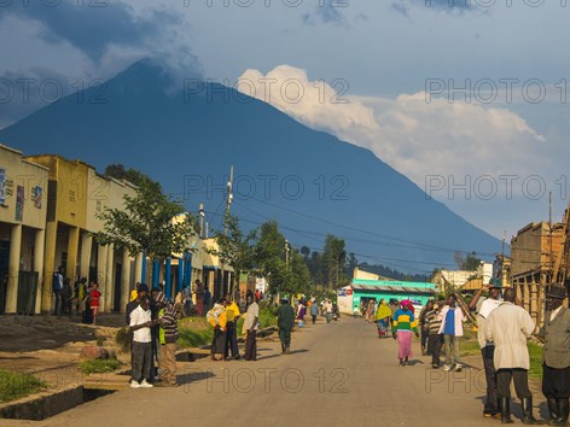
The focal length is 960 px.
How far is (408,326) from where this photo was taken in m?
24.3

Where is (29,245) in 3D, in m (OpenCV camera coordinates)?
(-9.47, 1.19, 35.63)

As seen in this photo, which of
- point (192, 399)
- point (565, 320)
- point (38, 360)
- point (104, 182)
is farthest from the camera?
point (104, 182)

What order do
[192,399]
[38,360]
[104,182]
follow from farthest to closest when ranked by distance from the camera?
1. [104,182]
2. [38,360]
3. [192,399]

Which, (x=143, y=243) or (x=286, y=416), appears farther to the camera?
(x=143, y=243)

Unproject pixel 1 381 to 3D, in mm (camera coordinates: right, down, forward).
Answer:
(-4295, 2556, 14567)

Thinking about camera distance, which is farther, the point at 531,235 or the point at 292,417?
the point at 531,235

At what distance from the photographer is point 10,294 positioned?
106 feet

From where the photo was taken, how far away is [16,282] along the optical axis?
3243 cm

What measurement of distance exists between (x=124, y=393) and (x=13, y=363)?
4.88 m

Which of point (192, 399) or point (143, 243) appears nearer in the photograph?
point (192, 399)

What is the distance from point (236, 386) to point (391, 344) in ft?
66.8

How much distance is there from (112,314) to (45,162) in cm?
912

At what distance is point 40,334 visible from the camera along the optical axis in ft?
93.6

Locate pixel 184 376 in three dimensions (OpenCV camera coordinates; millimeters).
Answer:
(-2101, 3411, 19952)

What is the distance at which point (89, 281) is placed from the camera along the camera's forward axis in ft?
137

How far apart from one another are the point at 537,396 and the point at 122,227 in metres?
19.2

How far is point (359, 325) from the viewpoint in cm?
6917

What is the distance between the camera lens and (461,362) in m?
25.1

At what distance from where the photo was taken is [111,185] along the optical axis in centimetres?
4372

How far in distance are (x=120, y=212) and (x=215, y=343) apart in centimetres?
990

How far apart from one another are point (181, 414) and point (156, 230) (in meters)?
19.8

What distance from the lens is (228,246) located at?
5662 centimetres
